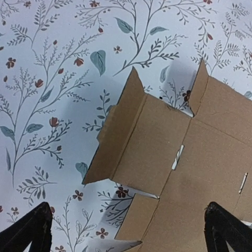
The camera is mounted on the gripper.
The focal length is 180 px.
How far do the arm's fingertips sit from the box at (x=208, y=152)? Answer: 0.143 m
